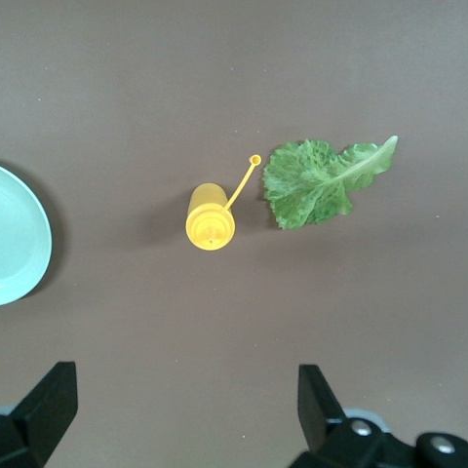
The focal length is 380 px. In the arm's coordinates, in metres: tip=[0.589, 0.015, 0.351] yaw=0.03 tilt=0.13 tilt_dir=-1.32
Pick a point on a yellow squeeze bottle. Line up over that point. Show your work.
Yellow squeeze bottle: pixel (210, 223)
Where the gripper would land: (196, 246)
Gap right in the image ≈ 0.014 m
Gap up in the image ≈ 0.022 m
Image right, in the arm's axes = (cos(yaw), sin(yaw)) = (cos(0.03), sin(0.03)) = (1.000, 0.030)
Image up, in the arm's axes = (-sin(yaw), cos(yaw)) = (-0.030, 1.000)
Move = gap right × image right + gap up × image up = 0.014 × (1.000, 0.030) + 0.022 × (-0.030, 1.000) = (0.013, 0.022) m
New position = tip + move = (0.589, 0.015) + (0.013, 0.022) = (0.602, 0.037) m
Length of the move = √(0.013² + 0.022²) = 0.026 m
Lined up before the move (within 0.02 m)? 0.026 ≥ 0.02, so no
